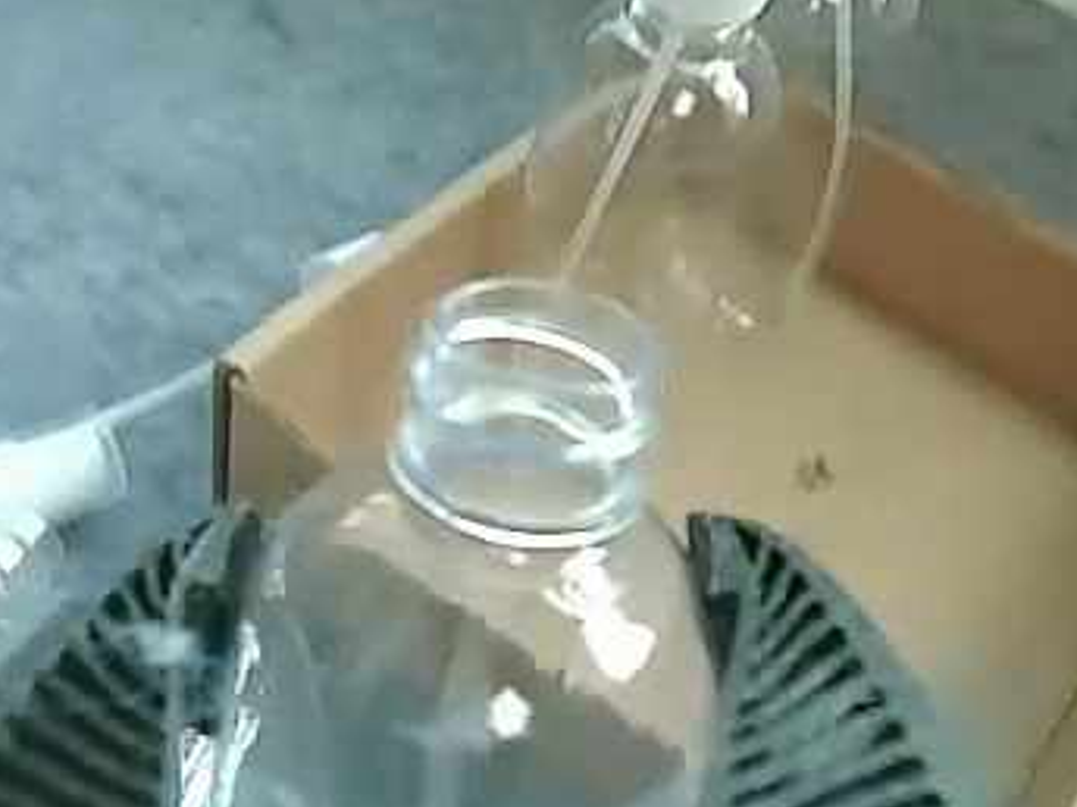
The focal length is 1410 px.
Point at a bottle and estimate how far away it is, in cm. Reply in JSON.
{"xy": [468, 724], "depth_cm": 10.3}
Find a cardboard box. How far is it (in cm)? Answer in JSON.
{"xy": [1003, 433], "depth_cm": 31.4}
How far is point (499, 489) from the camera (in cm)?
10.5
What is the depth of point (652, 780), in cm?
10.3
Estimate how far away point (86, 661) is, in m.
0.098
